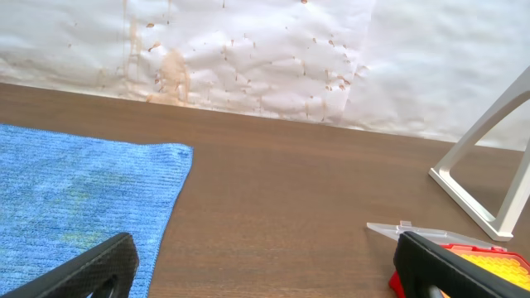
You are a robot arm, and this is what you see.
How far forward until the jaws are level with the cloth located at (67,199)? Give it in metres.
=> Approximately 0.172 metres.
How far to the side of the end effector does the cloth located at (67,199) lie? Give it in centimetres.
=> From here, 24.1 centimetres left.
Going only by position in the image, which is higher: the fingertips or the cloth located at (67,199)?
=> The cloth located at (67,199) is higher in the image.
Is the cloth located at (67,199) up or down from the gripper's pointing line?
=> Move down.
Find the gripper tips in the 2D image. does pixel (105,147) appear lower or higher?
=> In the 2D image, pixel (105,147) appears higher than the gripper tips.
